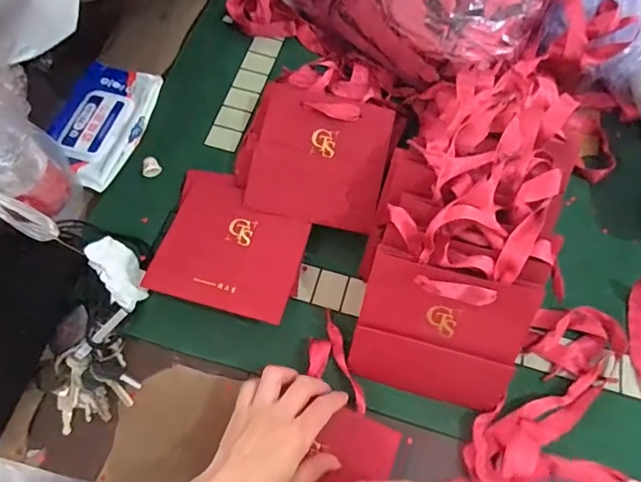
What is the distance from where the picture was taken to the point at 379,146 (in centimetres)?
51.3

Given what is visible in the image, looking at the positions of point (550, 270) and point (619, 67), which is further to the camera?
point (619, 67)

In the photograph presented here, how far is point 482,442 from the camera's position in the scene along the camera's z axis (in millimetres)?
424

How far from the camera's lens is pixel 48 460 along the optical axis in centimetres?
43.3

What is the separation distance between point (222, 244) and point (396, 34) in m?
0.304

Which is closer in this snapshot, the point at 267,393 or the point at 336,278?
the point at 267,393

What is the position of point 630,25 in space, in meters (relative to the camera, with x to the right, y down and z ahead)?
(0.336, -0.233, 0.517)

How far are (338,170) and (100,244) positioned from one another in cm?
25.2

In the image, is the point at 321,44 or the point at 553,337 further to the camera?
the point at 321,44

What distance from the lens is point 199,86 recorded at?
1.930 ft

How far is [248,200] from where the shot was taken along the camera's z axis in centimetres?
50.6

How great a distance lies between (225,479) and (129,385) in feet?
0.513

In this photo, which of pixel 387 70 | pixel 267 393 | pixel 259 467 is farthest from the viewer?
pixel 387 70

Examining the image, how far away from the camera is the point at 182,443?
0.441m

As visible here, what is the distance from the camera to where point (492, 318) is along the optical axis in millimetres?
399

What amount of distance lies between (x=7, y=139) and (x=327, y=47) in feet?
1.264

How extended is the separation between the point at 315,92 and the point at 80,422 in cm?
40.3

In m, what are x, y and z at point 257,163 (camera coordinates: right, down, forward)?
(-0.068, -0.082, 0.510)

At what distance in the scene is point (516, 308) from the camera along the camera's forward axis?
1.282 ft

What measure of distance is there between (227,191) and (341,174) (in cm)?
12.7

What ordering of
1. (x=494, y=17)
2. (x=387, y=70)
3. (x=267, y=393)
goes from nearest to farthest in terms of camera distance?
(x=267, y=393) < (x=494, y=17) < (x=387, y=70)

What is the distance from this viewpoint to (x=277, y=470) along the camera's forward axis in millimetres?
358

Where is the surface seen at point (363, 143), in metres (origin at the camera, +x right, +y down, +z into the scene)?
(0.047, -0.105, 0.514)
